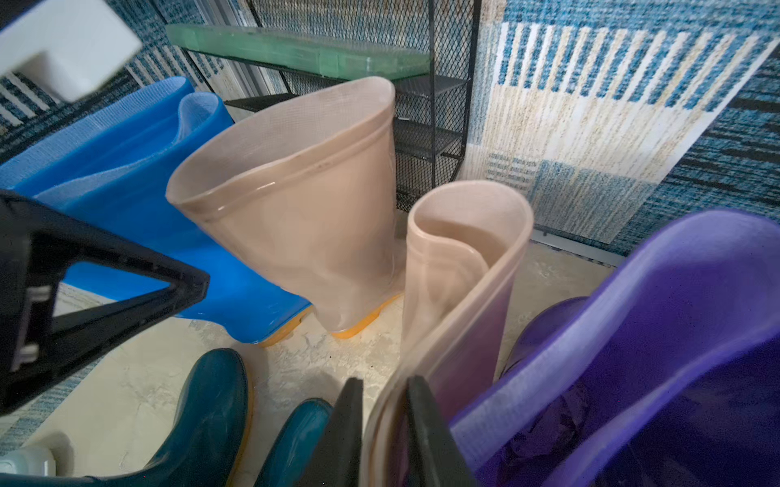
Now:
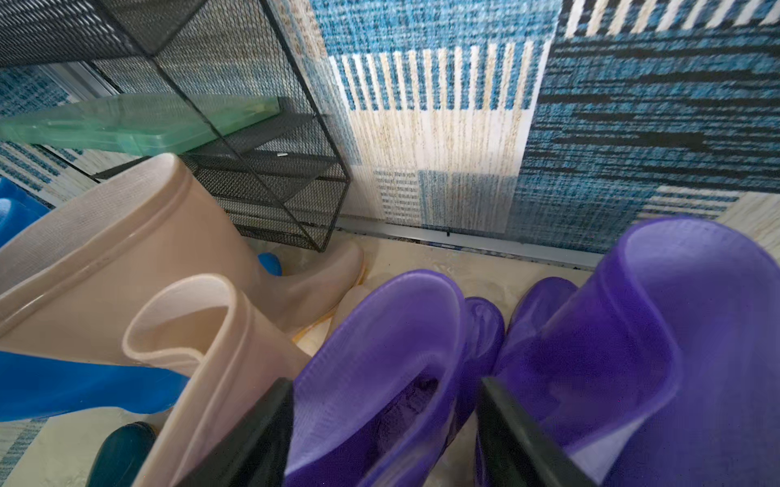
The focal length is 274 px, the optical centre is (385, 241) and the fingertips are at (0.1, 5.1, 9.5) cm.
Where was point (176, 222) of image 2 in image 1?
[381, 146]
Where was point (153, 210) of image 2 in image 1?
[376, 125]
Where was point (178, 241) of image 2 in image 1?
[373, 167]
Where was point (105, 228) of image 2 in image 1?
[342, 130]
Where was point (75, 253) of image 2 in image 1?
[311, 149]
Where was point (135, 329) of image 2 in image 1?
[418, 214]
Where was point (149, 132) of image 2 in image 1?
[357, 54]
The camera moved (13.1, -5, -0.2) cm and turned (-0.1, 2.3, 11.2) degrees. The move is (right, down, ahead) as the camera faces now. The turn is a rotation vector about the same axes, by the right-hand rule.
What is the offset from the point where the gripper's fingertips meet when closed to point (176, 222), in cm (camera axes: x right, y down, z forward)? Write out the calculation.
Same point in image 1: (381, 146)
Lens distortion: small
With the camera's turn undone = (381, 146) rotated by (0.1, -2.3, -11.2) degrees = (352, 149)
Parallax in x = 352 - 176 = 176 px
Pixels from centre = 352 - 385 = -33 px
Depth = (focal length * move right - pixels from centre * move ahead) / parallax = (274 * 13.1 - (-33) * (-0.2)) / 176 = (3589.4 - 6.6) / 176 = 3582.8 / 176 = 20.4 cm
Right of the camera = (x - centre x) * depth / focal length = (176 - 385) * 20.4 / 274 = -15.6 cm
Down from the camera = (y - centre y) * depth / focal length = (222 - 241) * 20.4 / 274 = -1.4 cm
Offset = (right, down, depth) - fingertips = (-15.6, -1.4, 20.4) - (0.1, 5.1, 9.5) = (-15.7, -6.5, 10.9) cm
Between the fingers? no
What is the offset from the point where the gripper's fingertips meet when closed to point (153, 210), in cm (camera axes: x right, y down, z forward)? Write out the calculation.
Same point in image 1: (376, 125)
Lens distortion: small
With the camera's turn undone = (376, 125) rotated by (0.1, -2.3, -11.2) degrees = (342, 129)
Parallax in x = 342 - 153 = 189 px
Pixels from centre = 342 - 385 = -43 px
Depth = (focal length * move right - pixels from centre * move ahead) / parallax = (274 * 13.1 - (-43) * (-0.2)) / 189 = (3589.4 - 8.6) / 189 = 3580.8 / 189 = 18.9 cm
Right of the camera ≈ -16.0 cm
Down from the camera ≈ -1.9 cm
Offset = (right, down, depth) - fingertips = (-16.0, -1.9, 18.9) - (0.1, 5.1, 9.5) = (-16.1, -7.0, 9.4) cm
Between the fingers? no
